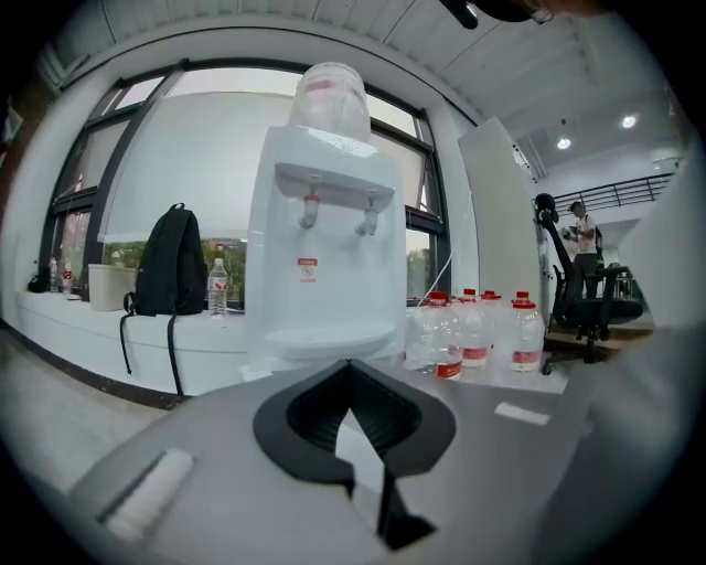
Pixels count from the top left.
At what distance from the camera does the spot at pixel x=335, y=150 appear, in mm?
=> About 273mm
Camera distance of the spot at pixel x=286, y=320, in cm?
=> About 27.2cm
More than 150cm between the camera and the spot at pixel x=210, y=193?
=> No
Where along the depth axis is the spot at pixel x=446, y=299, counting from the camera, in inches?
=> About 26.0in
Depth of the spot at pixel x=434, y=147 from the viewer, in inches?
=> About 52.2in
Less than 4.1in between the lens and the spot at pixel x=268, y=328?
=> No
